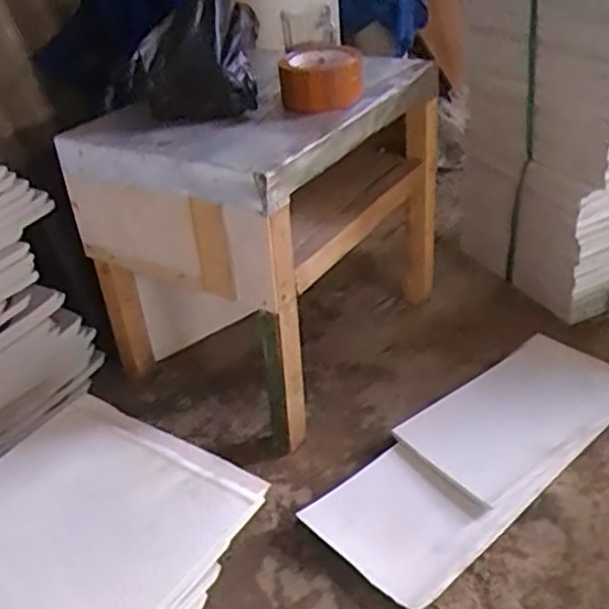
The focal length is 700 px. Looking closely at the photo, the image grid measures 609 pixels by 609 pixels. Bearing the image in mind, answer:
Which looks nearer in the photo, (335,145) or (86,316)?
(335,145)

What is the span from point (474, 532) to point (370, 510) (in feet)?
0.38

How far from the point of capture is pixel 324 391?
100.8 cm

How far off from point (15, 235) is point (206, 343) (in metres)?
0.34

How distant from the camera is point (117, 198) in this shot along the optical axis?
0.88 metres

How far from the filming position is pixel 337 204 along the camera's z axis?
37.67 inches

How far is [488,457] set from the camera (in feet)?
2.74

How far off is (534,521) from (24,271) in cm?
68.9

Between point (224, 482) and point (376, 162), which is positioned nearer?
point (224, 482)

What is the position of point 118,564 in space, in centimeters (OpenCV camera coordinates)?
(-17.7, 24.7, 66.5)

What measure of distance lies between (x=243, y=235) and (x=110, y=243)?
241 mm

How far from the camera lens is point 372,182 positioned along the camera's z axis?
992 mm

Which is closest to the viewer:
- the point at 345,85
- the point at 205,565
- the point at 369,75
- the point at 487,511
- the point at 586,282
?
the point at 205,565

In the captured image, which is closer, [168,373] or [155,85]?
[155,85]

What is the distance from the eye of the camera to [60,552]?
26.46 inches

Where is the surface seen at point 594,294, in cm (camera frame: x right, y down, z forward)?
(43.8, -1.6, 106.8)

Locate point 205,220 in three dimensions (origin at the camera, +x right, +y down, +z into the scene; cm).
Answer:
(-11.2, -9.5, 79.8)

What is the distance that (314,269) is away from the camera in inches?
32.79

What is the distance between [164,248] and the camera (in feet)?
2.86

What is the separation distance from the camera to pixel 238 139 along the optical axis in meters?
0.83

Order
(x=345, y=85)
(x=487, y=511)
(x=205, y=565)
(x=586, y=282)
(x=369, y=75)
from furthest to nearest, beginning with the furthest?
1. (x=586, y=282)
2. (x=369, y=75)
3. (x=345, y=85)
4. (x=487, y=511)
5. (x=205, y=565)

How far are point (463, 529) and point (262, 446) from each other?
0.29 metres

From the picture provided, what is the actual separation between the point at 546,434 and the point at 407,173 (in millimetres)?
404
